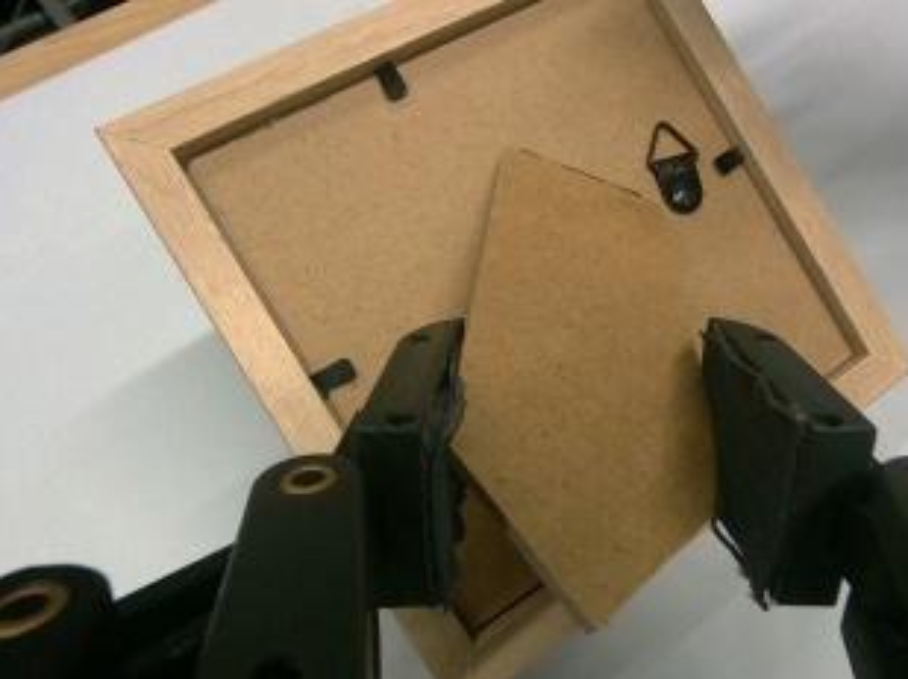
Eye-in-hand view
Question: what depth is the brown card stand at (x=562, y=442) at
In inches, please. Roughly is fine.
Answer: around 3 inches

